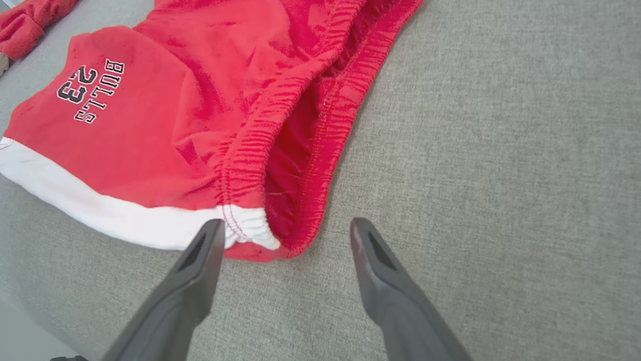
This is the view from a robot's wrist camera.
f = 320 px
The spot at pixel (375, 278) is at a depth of 3.2 inches.
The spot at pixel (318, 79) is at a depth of 6.2 inches.
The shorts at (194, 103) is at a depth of 7.2 inches.
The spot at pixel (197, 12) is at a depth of 9.5 inches.
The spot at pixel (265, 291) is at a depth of 5.6 inches.
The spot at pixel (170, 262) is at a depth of 6.6 inches.
